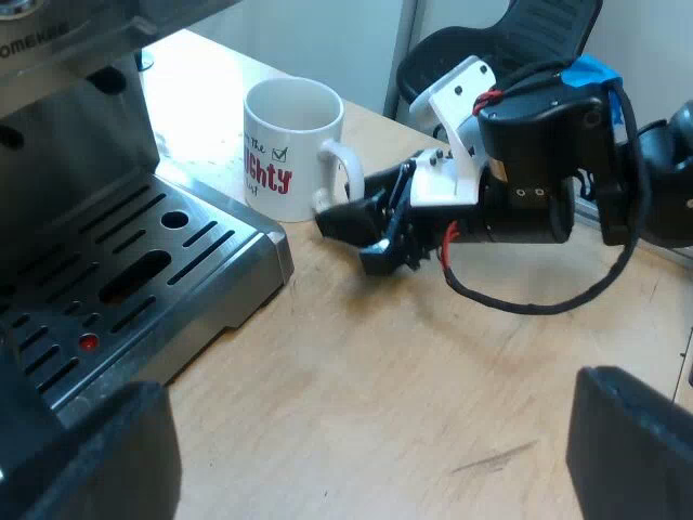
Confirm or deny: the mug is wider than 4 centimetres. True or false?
True.

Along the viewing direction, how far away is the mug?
About 50.7 centimetres.

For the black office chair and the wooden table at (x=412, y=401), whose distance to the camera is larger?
The black office chair.

